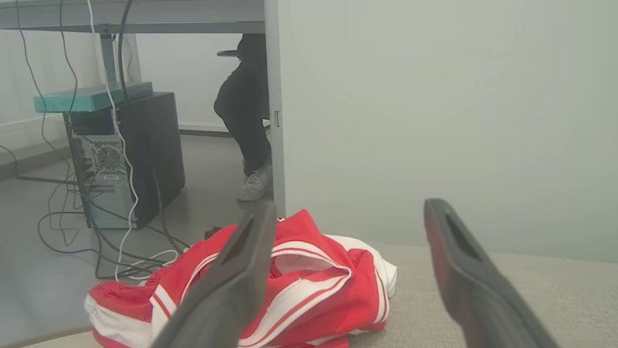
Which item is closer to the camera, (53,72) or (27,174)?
(27,174)

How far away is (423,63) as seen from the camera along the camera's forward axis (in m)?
0.71

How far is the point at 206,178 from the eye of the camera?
7.104ft

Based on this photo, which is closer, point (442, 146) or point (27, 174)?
point (442, 146)

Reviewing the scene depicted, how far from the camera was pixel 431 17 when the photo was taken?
685 mm

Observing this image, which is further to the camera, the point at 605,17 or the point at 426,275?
the point at 605,17

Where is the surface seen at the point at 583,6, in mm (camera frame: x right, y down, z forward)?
(477, -295, 598)

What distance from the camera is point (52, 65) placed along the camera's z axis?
2663 millimetres

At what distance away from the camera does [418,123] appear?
2.451 feet

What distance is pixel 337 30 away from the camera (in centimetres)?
74.7

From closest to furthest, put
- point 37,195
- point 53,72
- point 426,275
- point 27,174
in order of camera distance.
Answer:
point 426,275, point 37,195, point 27,174, point 53,72

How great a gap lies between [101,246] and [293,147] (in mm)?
937

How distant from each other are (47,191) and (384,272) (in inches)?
83.10

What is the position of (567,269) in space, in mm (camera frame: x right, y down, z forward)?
(321, 119, 426)

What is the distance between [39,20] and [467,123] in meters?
1.10

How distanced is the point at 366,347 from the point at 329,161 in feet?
1.78

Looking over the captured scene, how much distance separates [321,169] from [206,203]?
110.1 cm

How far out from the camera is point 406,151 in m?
0.77

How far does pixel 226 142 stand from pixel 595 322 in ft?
9.19

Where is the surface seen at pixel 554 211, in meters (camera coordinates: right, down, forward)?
(0.501, 0.075, 0.708)

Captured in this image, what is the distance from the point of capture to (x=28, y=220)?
166.9 cm

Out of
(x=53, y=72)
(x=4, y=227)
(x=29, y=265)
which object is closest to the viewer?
(x=29, y=265)

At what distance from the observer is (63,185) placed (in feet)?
6.84
